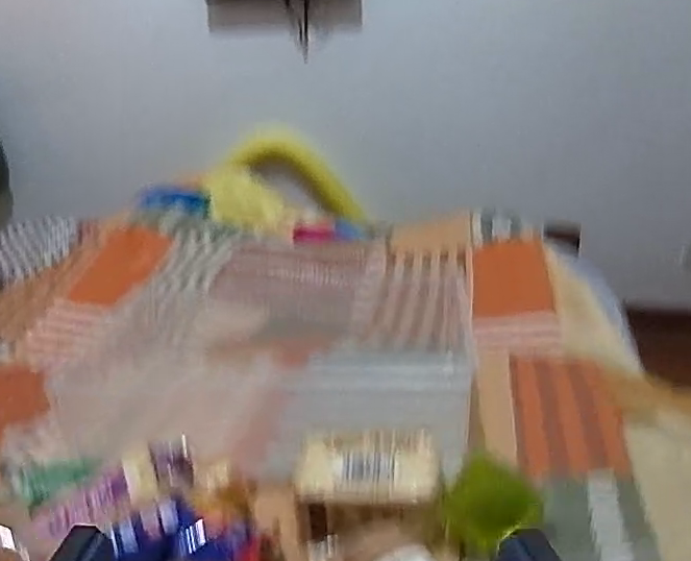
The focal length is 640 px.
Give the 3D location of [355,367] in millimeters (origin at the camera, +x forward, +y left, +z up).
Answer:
(488, -8, -66)

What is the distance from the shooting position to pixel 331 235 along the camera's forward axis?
1.026 meters

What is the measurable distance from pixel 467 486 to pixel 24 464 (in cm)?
30.7

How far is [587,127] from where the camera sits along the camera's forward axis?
167.6 cm

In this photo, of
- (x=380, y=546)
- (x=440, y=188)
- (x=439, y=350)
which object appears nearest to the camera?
(x=380, y=546)

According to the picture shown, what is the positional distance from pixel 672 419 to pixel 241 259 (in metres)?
0.601

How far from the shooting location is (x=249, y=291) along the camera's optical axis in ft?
2.553

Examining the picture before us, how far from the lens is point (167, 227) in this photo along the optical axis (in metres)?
0.941

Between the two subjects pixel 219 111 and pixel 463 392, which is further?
pixel 219 111

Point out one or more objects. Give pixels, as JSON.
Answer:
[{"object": "clear plastic bin", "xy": [312, 367]}]

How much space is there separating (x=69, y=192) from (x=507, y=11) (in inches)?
54.06

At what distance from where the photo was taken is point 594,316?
2.230 ft

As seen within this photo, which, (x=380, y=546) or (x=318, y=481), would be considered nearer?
(x=380, y=546)

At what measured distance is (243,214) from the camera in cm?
103.8

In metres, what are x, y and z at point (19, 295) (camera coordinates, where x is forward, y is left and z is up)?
(0.818, 0.453, -0.009)

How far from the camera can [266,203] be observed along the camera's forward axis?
42.21 inches

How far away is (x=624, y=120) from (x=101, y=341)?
4.974ft

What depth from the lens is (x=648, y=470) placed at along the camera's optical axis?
12.70 inches
